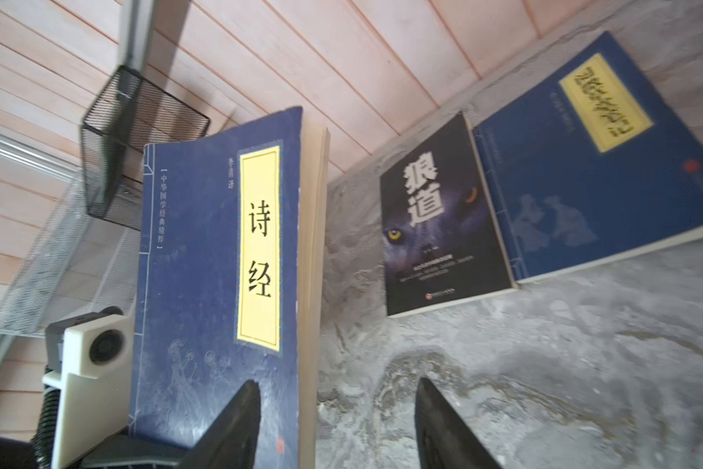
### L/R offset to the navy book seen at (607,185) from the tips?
Roughly 20.5 centimeters right for the navy book seen at (607,185).

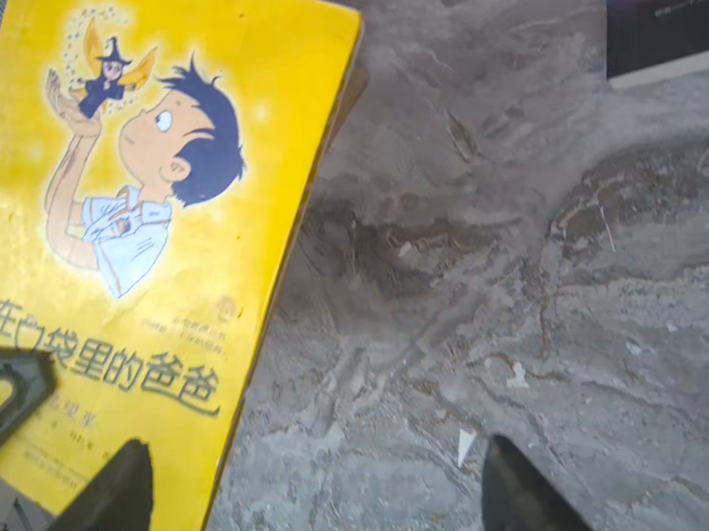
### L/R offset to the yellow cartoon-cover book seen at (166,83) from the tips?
Roughly 5.9 centimeters left for the yellow cartoon-cover book seen at (166,83).

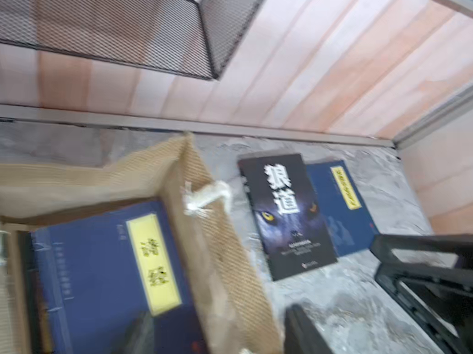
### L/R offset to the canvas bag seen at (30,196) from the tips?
Roughly 15.5 centimeters left for the canvas bag seen at (30,196).

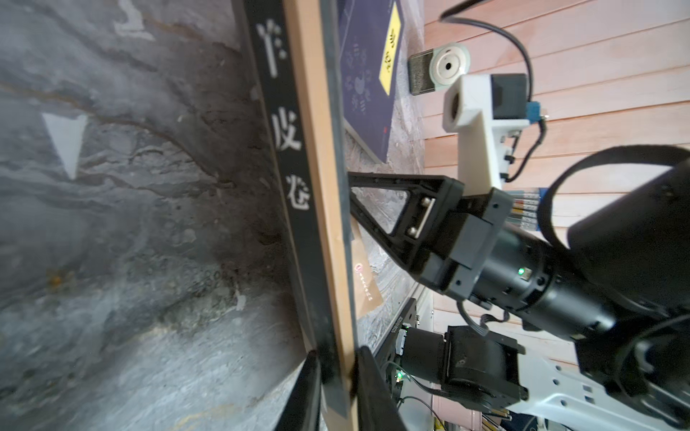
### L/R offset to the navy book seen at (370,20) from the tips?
Roughly 3.0 centimeters right for the navy book seen at (370,20).

